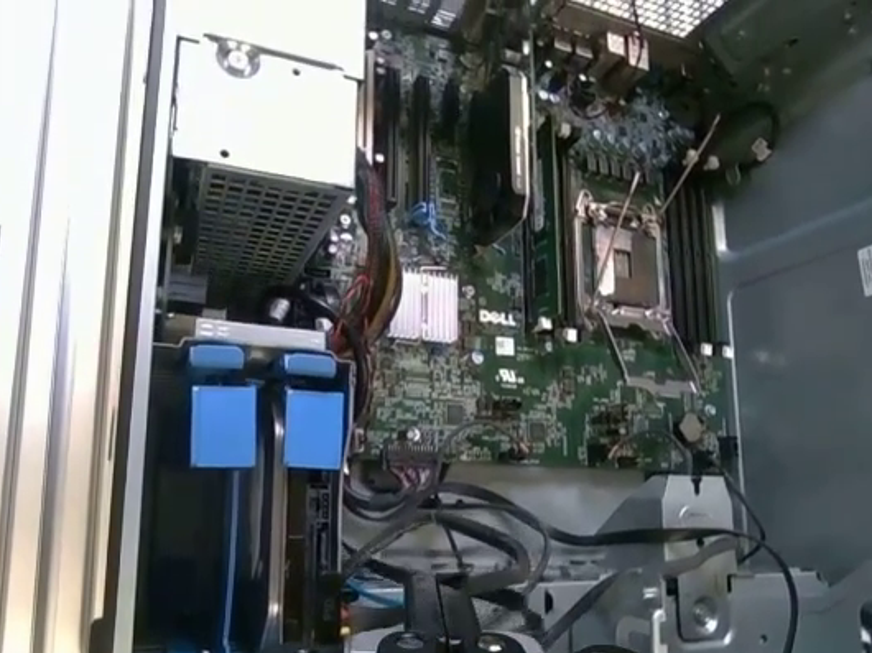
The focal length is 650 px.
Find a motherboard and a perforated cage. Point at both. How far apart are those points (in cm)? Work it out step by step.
Motherboard: at (575, 390), depth: about 42.6 cm
Perforated cage: at (260, 226), depth: about 26.0 cm
Difference across the image: about 18.5 cm
Depth difference = 42.6 - 26.0 = 16.6 cm
Total distance = sqrt(difference across the image^2 + depth difference^2) = sqrt(18.5^2 + 16.6^2) = 24.9 cm
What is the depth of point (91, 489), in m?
0.346
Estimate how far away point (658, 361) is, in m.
0.454
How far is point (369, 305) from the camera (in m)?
0.314
